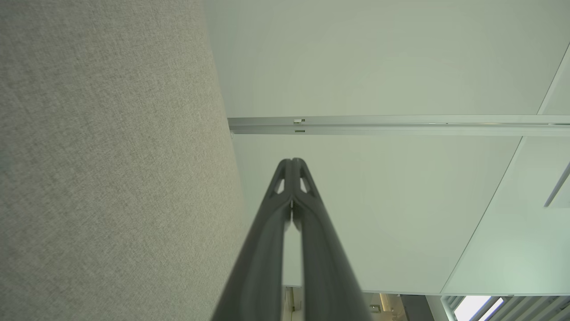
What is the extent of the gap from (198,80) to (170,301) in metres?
0.262

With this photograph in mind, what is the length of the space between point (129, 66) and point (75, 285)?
0.162 metres

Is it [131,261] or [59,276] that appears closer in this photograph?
[59,276]

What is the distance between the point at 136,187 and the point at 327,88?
54.0 cm

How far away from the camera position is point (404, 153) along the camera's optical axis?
27.50 inches

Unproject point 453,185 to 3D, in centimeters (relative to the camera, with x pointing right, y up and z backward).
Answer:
(59.0, -10.6, -75.3)

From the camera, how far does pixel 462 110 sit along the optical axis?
2.015 feet

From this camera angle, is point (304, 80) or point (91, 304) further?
point (304, 80)

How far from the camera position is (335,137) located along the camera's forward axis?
697mm

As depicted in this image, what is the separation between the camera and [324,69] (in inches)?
23.13

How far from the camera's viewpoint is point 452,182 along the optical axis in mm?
747

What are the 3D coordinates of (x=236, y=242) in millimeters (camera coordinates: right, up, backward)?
(-98, -175, -432)

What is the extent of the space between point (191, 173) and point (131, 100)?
0.117 metres

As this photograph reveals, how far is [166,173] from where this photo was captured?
0.221 metres

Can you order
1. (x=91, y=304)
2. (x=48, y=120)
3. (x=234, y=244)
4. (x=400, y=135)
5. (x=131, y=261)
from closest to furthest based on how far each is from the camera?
(x=48, y=120)
(x=91, y=304)
(x=131, y=261)
(x=234, y=244)
(x=400, y=135)

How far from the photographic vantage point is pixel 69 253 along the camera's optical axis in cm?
13.0

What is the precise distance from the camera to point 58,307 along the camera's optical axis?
0.400 feet

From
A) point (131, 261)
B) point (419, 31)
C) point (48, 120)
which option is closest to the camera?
point (48, 120)

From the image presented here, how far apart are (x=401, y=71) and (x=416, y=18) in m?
0.121

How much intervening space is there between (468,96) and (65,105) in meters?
0.812

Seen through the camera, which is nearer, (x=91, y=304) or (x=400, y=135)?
(x=91, y=304)

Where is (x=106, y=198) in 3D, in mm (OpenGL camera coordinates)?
(-131, -32, -155)

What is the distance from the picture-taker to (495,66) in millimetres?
555
